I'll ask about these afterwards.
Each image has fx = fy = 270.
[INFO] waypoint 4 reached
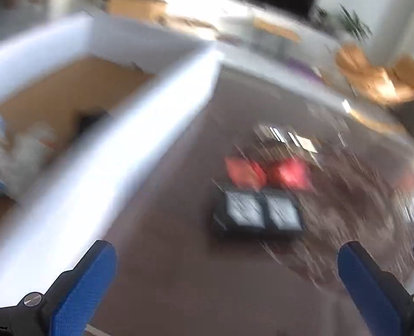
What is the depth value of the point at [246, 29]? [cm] approximately 251.3 centimetres
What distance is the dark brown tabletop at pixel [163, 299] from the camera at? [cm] approximately 21.5 centimetres
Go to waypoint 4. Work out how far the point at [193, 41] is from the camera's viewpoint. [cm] approximately 42.2 centimetres
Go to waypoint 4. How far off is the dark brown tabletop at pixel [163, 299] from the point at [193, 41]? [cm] approximately 39.3 centimetres
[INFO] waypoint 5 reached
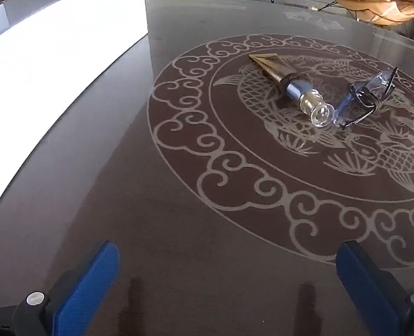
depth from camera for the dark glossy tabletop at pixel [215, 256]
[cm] approximately 13.4 centimetres
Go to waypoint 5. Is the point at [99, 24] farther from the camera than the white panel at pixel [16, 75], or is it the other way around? the point at [99, 24]
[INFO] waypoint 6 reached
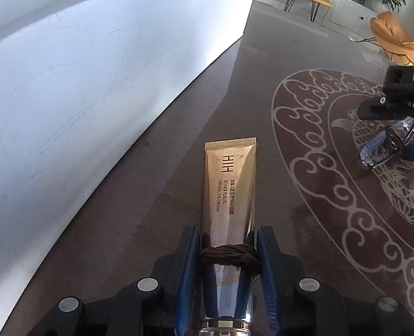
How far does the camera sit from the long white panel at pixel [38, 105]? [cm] approximately 7.4 centimetres
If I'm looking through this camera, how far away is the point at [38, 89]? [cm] approximately 7.1 centimetres
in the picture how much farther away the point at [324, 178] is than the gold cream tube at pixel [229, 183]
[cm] approximately 4.5 centimetres
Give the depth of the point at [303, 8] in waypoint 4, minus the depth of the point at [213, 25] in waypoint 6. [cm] 210.4 centimetres
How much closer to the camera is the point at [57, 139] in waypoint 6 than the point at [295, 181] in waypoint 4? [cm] 26.4 centimetres
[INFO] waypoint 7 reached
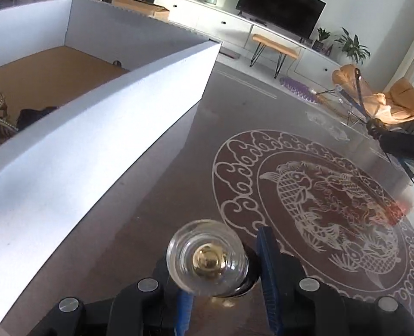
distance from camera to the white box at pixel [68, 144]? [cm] approximately 13.4 centimetres
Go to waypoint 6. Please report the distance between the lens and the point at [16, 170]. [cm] approximately 7.5 centimetres
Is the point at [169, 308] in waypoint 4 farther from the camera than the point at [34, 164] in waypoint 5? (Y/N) Y
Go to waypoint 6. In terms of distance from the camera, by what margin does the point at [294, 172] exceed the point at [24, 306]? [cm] approximately 7.8 centimetres
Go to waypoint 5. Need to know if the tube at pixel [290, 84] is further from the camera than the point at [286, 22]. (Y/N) N
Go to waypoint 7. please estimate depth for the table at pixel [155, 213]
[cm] approximately 22.2 centimetres
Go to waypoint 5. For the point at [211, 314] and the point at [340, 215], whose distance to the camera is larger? the point at [340, 215]
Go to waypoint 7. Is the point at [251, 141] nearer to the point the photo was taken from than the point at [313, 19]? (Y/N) Y
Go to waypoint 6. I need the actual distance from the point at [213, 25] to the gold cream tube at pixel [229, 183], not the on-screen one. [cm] approximately 14.7 centimetres
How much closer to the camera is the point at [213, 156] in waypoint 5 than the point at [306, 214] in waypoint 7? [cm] 10.3 centimetres
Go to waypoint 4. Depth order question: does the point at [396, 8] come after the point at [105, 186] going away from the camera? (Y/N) Y
